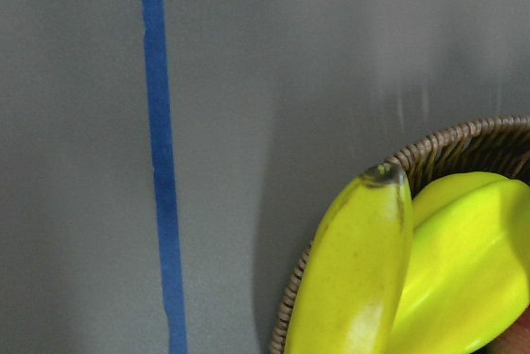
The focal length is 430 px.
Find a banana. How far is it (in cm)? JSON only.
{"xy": [350, 287], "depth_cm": 15.4}
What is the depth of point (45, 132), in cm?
19.7
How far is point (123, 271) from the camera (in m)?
0.21
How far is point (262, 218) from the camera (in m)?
0.22
